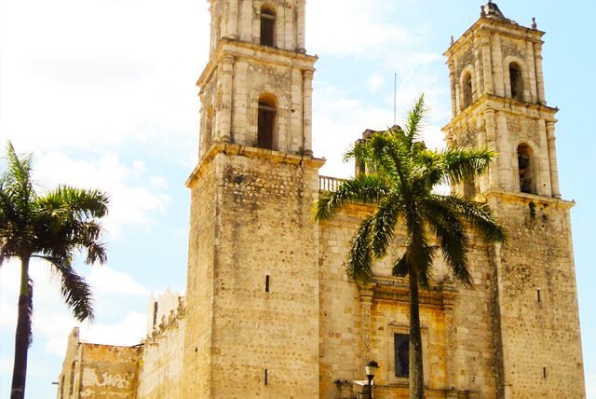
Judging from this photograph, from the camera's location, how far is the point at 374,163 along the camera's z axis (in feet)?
69.1

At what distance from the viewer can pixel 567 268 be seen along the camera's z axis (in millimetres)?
28375

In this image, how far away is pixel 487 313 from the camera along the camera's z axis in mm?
27250

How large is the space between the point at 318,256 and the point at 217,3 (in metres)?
9.18

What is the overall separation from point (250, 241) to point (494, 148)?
876 centimetres

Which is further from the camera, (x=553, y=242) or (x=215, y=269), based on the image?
(x=553, y=242)

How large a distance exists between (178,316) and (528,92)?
13312mm

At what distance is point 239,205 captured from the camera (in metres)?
25.0

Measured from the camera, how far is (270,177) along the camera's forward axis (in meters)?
25.6

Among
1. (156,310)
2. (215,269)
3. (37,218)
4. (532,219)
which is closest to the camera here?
(37,218)

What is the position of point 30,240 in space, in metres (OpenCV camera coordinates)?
(-5.34, 0.81, 18.67)

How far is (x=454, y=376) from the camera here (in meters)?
26.0

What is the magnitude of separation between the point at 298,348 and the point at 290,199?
4.06m

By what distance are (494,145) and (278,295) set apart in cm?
883

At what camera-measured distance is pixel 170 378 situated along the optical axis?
29.7m

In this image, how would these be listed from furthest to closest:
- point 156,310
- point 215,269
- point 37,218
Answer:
point 156,310 > point 215,269 > point 37,218

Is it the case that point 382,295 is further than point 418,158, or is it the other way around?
point 382,295

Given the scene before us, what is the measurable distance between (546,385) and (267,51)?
12.4 meters

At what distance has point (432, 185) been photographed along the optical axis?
20.7 m

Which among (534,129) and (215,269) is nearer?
(215,269)

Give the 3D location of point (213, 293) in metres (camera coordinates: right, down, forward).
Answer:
(-2.15, 2.38, 23.84)

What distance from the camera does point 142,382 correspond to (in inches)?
1362

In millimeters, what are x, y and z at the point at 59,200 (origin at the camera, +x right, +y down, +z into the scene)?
(-4900, 29, 19203)
